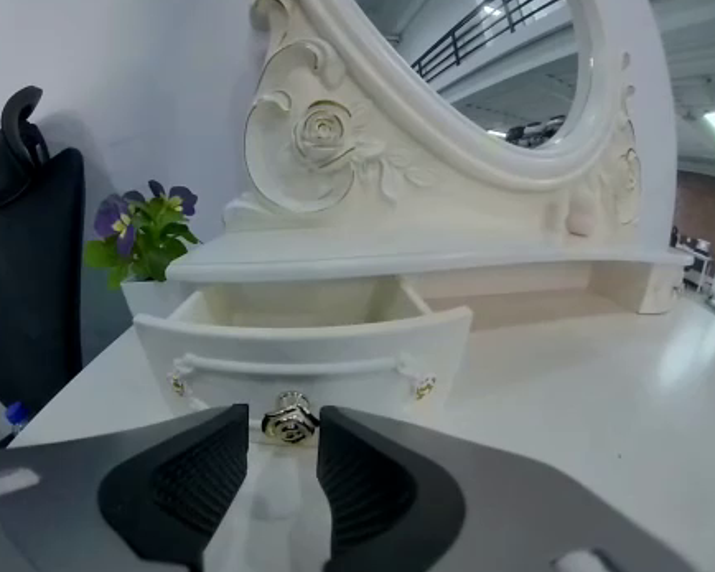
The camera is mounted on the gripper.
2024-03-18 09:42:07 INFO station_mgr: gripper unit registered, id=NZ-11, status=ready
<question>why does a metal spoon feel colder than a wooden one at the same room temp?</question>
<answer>Metal conducts heat away from your hand faster than wood does.</answer>
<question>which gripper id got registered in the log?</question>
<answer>NZ-11</answer>
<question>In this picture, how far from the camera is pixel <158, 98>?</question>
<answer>9.2 inches</answer>
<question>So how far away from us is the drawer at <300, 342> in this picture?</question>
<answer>4.0 inches</answer>
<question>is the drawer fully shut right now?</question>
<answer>No, it's pulled open</answer>
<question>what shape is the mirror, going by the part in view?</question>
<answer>It has a rounded, oval-like outline.</answer>
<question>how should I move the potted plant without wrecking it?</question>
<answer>Hold the pot, not the flowers</answer>
